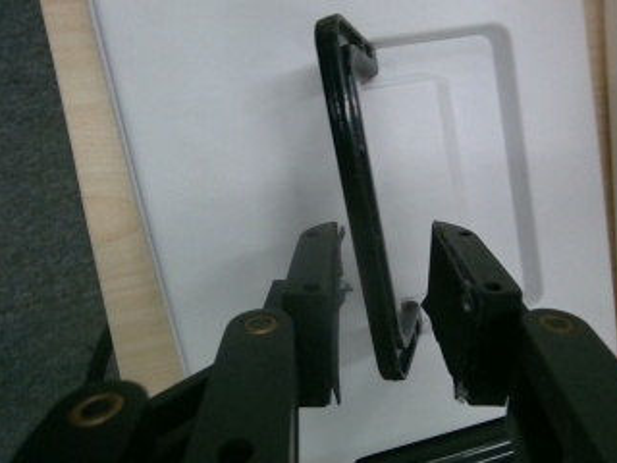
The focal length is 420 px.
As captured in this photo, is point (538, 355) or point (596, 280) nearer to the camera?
point (538, 355)

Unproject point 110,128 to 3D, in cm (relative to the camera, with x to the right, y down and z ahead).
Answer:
(-7.6, -4.0, 17.0)

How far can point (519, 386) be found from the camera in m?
0.07

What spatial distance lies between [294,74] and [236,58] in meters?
0.02

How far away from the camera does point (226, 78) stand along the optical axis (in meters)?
0.15

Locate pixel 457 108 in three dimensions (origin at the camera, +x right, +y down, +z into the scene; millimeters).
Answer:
(57, -47, 155)

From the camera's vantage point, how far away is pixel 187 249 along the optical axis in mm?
163

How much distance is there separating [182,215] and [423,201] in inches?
3.59

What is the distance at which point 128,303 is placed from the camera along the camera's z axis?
17.9 cm

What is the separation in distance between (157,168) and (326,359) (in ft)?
0.37

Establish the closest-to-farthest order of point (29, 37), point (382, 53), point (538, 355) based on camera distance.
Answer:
point (538, 355) → point (382, 53) → point (29, 37)

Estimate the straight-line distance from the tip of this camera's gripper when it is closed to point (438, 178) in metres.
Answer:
0.06

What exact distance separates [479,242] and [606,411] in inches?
1.87

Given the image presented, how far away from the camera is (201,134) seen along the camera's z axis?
0.16m

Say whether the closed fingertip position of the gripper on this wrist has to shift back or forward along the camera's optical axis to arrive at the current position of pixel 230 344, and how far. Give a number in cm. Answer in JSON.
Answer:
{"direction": "back", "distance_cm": 4.5}

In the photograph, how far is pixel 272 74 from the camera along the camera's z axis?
0.510 feet

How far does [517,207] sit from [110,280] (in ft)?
0.55

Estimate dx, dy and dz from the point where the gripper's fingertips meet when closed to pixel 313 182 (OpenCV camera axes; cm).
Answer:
(-1.8, -2.6, 4.8)

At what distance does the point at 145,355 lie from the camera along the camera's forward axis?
18.2 cm

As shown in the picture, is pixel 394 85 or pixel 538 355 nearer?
pixel 538 355

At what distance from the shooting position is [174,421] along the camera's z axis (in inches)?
2.53

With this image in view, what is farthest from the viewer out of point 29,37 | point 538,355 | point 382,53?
point 29,37

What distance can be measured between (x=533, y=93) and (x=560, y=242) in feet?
0.20

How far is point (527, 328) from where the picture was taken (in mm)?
68

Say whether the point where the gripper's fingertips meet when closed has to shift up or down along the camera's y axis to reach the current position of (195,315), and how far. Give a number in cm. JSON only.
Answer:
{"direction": "down", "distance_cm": 2.5}

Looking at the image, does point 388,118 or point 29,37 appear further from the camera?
point 29,37

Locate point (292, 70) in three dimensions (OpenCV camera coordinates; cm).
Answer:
(-0.6, -5.9, 15.5)
